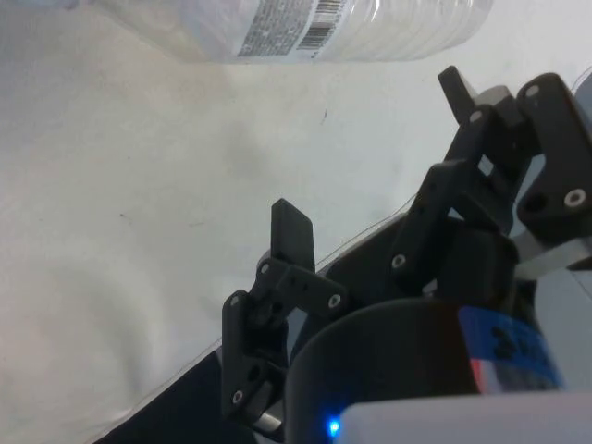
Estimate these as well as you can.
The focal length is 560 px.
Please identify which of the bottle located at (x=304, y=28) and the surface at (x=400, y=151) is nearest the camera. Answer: The bottle located at (x=304, y=28)
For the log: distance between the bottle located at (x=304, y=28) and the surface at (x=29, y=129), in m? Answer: 0.153m
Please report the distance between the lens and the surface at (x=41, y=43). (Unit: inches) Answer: 9.8in
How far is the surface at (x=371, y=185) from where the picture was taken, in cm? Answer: 55.3cm
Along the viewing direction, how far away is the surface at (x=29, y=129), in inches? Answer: 11.2in
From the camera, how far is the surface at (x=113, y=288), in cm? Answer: 46.5cm
